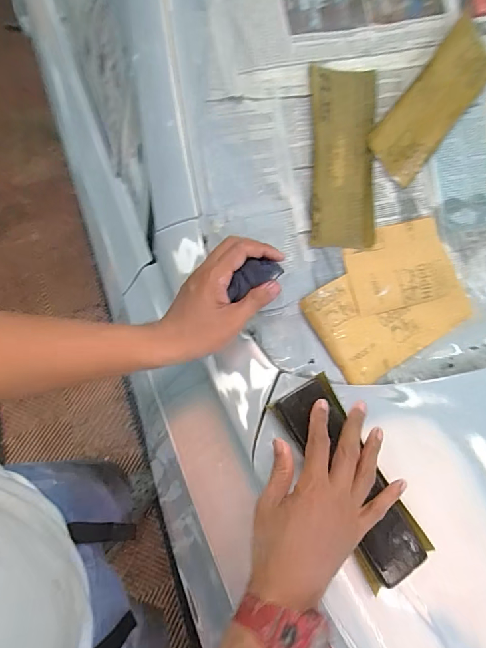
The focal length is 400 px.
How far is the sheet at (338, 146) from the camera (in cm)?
52.4
